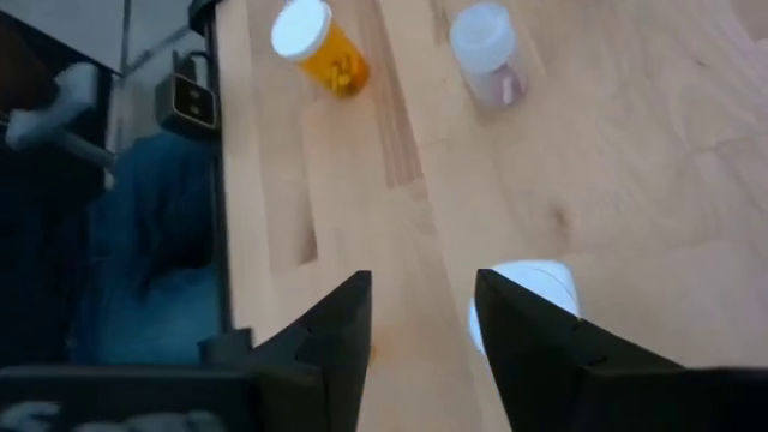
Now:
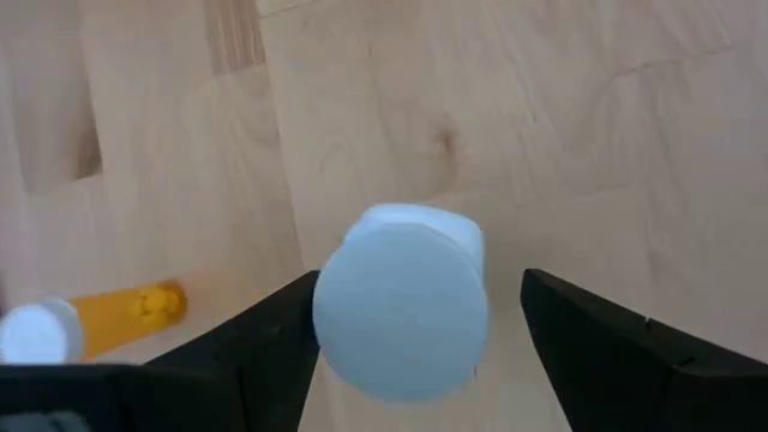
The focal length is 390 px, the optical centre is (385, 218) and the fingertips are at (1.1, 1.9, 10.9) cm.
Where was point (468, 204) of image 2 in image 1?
[580, 261]
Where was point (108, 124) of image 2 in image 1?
[322, 225]
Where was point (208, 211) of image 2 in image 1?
[388, 283]
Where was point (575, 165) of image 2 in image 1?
[668, 225]
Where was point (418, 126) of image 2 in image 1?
[537, 209]
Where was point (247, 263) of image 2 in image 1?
[417, 319]
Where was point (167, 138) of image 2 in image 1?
[359, 233]
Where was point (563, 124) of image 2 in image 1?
[654, 196]
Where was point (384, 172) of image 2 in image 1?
[513, 243]
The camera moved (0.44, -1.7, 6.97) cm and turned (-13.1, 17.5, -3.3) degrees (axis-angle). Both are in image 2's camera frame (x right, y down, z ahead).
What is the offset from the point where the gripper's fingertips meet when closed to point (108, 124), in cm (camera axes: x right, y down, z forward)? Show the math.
In image 1: (322, 225)
Lens distortion: small
With the camera's turn undone = (322, 225) rotated by (13.1, -17.5, 3.3) degrees = (188, 122)
Disparity in x = 188 - 108 = 80 px
Pixels from centre = 188 - 385 = -197 px
Depth = (focal length · move right - pixels from centre · move ahead) / disparity = (390 · 0.44 - (-197) · 6.97) / 80 = (171.6 - (-1373.09)) / 80 = 1544.69 / 80 = 19.3 cm
Right of the camera ≈ -13.9 cm
Down from the camera ≈ -4.7 cm
From the fingertips = (right, down, depth) - fingertips = (-13.9, -4.7, 19.3) - (1.1, 1.9, 10.9) = (-15.0, -6.6, 8.4) cm
Would the fingertips close on that exact spot? no
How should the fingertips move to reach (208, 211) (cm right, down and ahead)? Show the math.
In image 1: (388, 283)
Lens distortion: small
With the camera's turn undone = (388, 283) rotated by (13.1, -17.5, 3.3) degrees = (264, 190)
Disparity in x = 264 - 208 = 56 px
Pixels from centre = 264 - 385 = -121 px
Depth = (focal length · move right - pixels from centre · move ahead) / disparity = (390 · 0.44 - (-121) · 6.97) / 56 = (171.6 - (-843.37)) / 56 = 1014.97 / 56 = 18.1 cm
Right of the camera = (x - centre x) · depth / focal length = (208 - 385) · 18.1 / 390 = -8.2 cm
Down from the camera = (y - centre y) · depth / focal length = (211 - 218) · 18.1 / 390 = -0.3 cm
From the fingertips = (right, down, depth) - fingertips = (-8.2, -0.3, 18.1) - (1.1, 1.9, 10.9) = (-9.3, -2.2, 7.2) cm
Would the fingertips close on that exact spot? no
